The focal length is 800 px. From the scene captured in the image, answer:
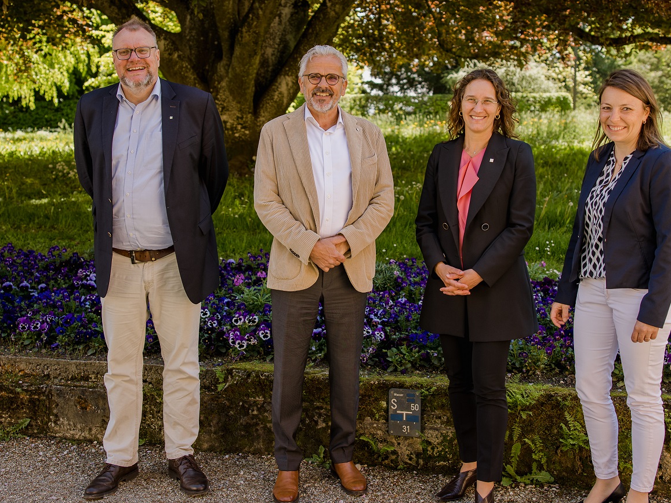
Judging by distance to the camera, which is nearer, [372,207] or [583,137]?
[372,207]

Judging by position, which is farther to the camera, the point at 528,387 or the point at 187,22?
the point at 187,22

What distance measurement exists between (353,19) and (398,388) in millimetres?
11056

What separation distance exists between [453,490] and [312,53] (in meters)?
2.19

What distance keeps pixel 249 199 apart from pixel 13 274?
3607 mm

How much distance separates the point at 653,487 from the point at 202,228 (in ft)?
8.19

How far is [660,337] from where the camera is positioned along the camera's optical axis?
3271mm

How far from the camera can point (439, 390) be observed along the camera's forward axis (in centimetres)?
405

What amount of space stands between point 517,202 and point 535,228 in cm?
423

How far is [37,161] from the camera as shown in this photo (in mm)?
14118

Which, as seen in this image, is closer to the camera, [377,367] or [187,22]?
[377,367]

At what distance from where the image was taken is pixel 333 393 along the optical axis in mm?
3990

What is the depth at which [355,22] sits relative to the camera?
46.0 ft

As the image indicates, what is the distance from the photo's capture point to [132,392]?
411 cm

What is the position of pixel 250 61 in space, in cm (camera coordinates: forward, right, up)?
(986, -103, 232)

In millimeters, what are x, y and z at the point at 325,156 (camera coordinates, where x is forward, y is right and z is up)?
(3841, -45, 455)

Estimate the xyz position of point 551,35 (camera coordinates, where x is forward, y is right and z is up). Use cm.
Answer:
(1208, 329, 330)

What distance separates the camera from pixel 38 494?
4.00m

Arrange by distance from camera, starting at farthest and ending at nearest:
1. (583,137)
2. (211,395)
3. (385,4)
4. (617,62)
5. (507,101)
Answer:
(617,62) → (583,137) → (385,4) → (211,395) → (507,101)

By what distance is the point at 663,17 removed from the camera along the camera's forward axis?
9744 millimetres

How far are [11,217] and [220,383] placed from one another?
5.63 metres

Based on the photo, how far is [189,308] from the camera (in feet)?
13.3

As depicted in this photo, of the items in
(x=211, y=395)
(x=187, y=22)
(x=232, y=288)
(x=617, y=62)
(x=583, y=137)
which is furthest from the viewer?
(x=617, y=62)
